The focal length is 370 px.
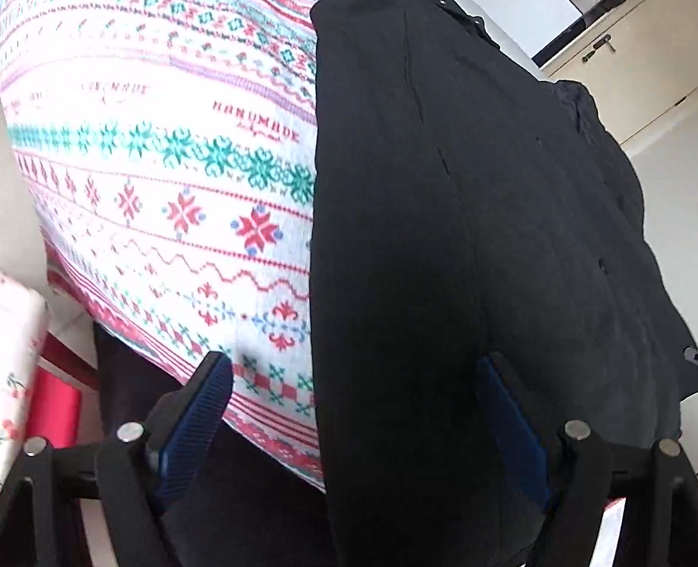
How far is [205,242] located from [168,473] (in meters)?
0.09

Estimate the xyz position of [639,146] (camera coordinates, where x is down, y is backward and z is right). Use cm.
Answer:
(-104.9, -205.0, 230.1)

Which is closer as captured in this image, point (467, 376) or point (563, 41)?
point (467, 376)

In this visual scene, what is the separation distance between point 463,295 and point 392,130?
3.19 inches

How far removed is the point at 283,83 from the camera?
0.15 m

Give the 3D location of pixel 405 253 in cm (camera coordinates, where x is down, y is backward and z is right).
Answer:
(-1.1, -13.4, 2.1)

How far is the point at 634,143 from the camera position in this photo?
2.06 m

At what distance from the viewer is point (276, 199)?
132 millimetres

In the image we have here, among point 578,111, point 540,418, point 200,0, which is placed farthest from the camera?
point 578,111

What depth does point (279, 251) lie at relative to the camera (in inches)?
5.15

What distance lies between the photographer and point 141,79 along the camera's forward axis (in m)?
0.12

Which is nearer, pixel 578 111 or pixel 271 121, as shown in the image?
pixel 271 121

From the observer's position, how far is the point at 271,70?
14.7 centimetres

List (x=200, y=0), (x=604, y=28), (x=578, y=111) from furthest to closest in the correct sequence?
(x=604, y=28)
(x=578, y=111)
(x=200, y=0)

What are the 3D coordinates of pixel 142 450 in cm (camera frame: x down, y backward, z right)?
(3.7, -6.4, -4.5)

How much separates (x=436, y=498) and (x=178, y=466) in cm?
8.4

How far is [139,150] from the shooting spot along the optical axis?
12.6 centimetres

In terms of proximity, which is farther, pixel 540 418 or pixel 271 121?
pixel 271 121

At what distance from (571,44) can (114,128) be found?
8.458ft

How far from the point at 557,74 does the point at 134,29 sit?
3015 millimetres

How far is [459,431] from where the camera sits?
4.59 inches

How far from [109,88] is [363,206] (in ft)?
0.42

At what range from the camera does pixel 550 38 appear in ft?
5.30
